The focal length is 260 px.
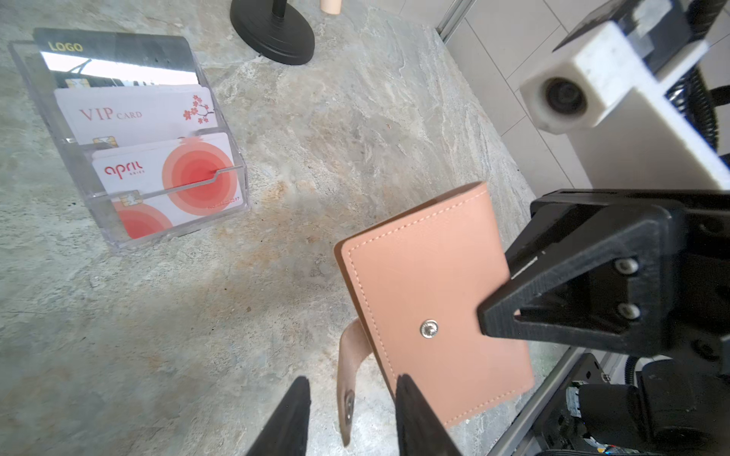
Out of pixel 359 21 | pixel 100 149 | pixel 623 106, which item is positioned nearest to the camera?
pixel 623 106

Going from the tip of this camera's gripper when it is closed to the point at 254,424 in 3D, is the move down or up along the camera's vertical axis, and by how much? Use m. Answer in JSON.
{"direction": "down", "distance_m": 0.074}

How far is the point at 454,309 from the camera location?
0.415 feet

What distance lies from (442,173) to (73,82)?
0.407 meters

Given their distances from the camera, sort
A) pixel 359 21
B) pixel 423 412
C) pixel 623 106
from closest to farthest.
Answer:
1. pixel 423 412
2. pixel 623 106
3. pixel 359 21

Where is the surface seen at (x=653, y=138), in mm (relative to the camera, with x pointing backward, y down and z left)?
(-114, -42, -133)

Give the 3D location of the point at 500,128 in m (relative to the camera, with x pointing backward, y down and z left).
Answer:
(-0.634, -0.259, -0.364)

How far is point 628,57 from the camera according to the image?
0.350 feet

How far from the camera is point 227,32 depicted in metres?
0.316

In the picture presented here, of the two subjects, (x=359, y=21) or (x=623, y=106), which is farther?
(x=359, y=21)

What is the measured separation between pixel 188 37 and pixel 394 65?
333mm

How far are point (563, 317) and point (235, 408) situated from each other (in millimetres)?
212

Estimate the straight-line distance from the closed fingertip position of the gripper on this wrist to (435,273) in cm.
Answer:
5.9

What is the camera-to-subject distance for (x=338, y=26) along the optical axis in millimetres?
435

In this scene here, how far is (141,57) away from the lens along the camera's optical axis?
182 millimetres

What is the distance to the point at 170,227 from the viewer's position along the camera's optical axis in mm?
202

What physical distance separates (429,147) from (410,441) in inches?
16.39

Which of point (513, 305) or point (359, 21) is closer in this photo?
point (513, 305)

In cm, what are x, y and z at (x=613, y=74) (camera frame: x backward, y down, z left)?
(-10.9, -6.6, -11.1)

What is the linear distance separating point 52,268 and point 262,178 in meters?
0.159

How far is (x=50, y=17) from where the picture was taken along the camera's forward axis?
0.750 ft

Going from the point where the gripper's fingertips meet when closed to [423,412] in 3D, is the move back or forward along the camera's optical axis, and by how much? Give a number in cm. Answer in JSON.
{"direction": "back", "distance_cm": 2.3}

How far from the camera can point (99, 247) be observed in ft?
0.597

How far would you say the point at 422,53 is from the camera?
1.805 feet

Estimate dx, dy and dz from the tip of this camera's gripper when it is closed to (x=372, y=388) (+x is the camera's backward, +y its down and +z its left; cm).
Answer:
(-13.5, 7.6, -1.7)

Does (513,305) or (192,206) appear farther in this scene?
(192,206)

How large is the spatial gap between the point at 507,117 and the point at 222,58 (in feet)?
2.036
